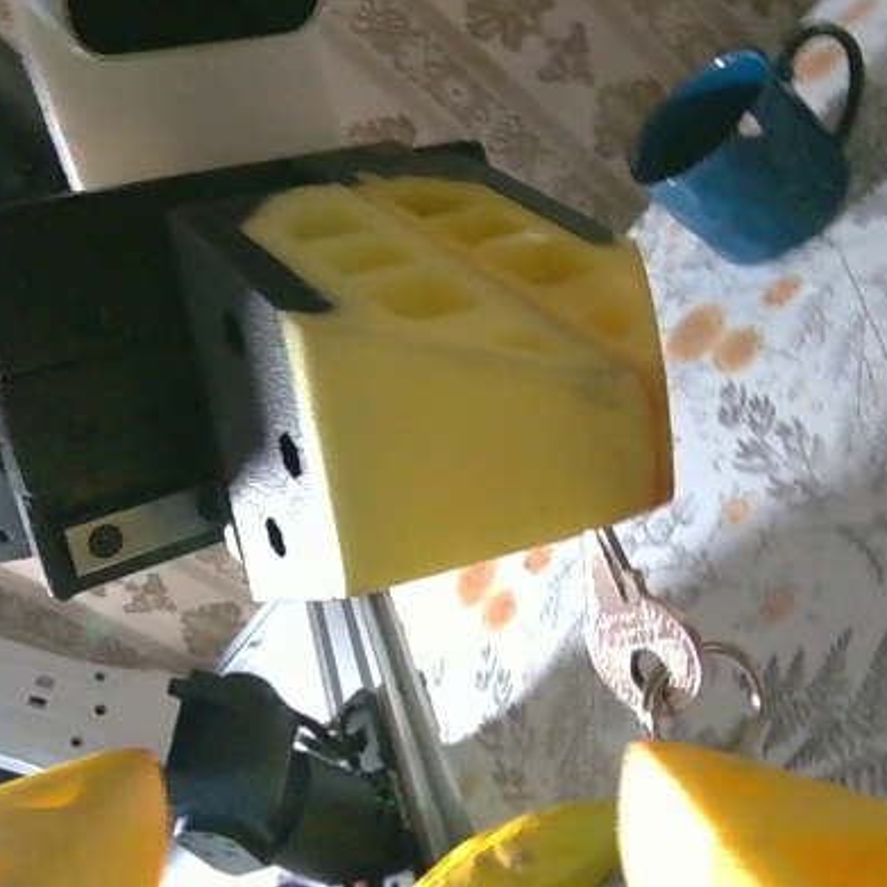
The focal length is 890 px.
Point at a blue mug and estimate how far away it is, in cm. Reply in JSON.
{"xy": [736, 155], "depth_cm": 44.2}
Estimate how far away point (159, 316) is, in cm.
13.9
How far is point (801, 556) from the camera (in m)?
0.384
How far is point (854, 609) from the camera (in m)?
0.353
